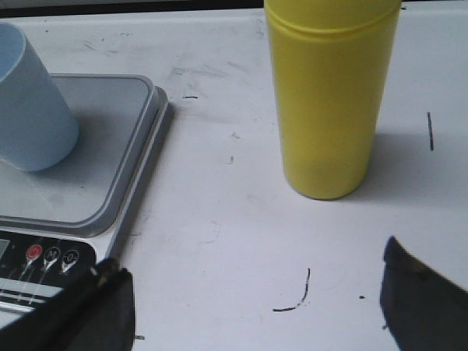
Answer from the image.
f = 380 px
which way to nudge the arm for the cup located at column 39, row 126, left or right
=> left
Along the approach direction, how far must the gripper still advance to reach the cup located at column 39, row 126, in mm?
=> 150
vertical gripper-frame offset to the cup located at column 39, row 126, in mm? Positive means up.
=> +13
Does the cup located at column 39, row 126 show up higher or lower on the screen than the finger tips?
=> higher
